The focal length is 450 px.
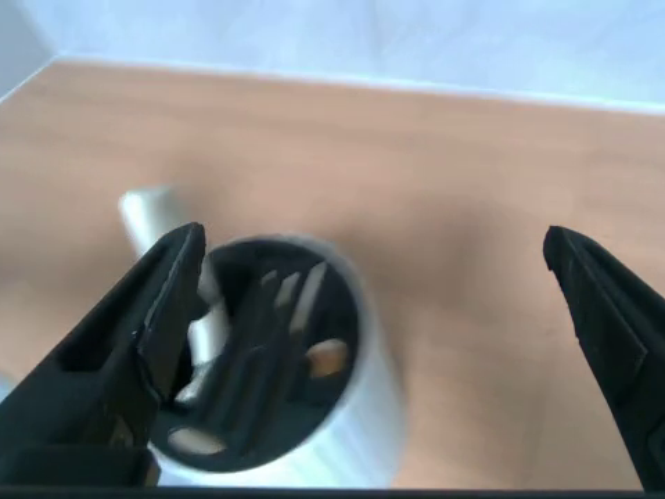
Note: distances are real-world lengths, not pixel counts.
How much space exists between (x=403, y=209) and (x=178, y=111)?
19.45 inches

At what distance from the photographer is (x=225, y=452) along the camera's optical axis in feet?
0.73

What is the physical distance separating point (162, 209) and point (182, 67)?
812mm

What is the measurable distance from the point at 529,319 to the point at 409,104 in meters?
0.39

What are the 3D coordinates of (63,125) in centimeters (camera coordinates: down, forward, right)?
(-24.2, 89.1, -52.5)

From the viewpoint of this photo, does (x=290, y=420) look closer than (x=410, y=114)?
Yes

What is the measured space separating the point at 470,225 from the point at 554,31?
0.893 ft

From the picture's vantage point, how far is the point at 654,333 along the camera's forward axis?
3.24 inches

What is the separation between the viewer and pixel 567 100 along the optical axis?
2.028 feet

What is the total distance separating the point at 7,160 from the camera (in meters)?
0.86

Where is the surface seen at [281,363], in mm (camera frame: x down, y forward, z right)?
(62, 244, -27)

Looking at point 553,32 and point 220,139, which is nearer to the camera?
point 553,32

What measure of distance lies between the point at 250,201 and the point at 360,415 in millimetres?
444

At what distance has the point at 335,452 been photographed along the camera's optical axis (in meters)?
0.25

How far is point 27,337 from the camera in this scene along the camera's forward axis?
581mm

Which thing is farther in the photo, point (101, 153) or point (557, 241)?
point (101, 153)

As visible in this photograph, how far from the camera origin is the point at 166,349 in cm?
9.5

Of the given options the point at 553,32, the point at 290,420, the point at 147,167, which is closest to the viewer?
the point at 290,420

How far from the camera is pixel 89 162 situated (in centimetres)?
79.5

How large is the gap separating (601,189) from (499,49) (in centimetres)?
23.3

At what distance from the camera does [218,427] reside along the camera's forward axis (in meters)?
0.23

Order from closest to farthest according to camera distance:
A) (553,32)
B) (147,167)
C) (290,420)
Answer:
(290,420) < (553,32) < (147,167)

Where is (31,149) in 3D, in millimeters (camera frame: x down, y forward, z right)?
(-190, 867, -570)
